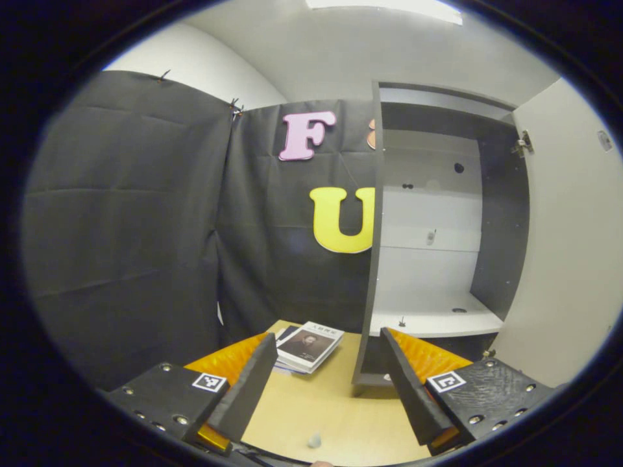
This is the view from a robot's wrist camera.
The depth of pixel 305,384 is 20 in.
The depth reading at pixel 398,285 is 24 in.
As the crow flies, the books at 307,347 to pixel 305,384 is 6 in.
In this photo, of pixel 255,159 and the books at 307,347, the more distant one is pixel 255,159.
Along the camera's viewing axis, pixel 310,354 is 21 in out.
